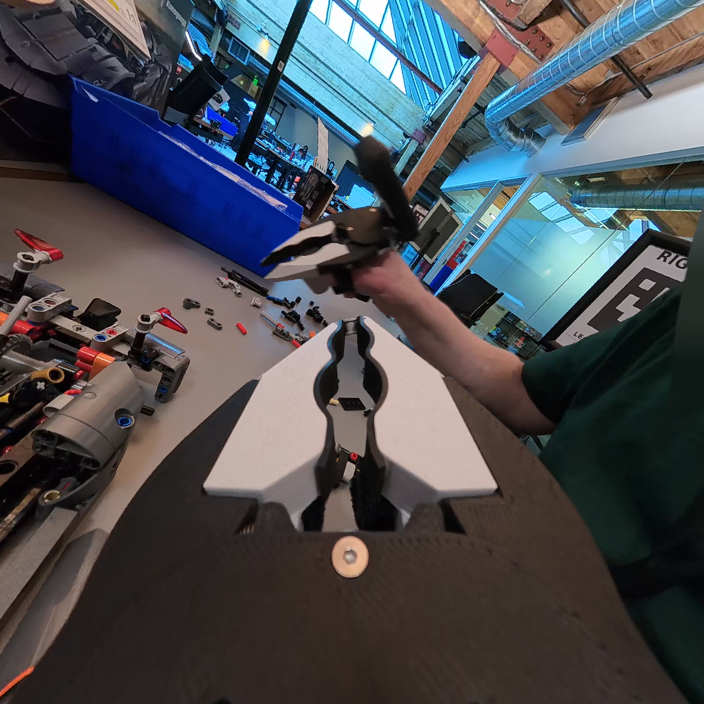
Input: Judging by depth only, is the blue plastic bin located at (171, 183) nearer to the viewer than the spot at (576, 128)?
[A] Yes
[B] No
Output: A
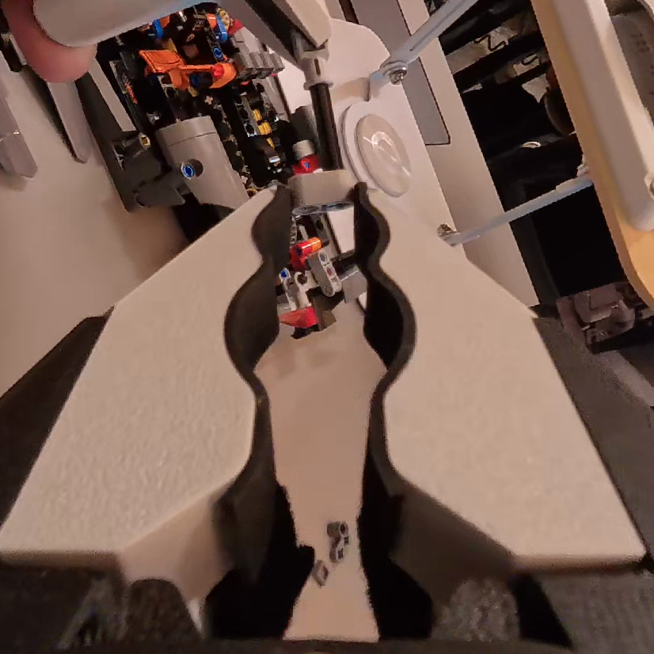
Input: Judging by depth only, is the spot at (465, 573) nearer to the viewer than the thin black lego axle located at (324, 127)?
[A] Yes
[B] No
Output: A
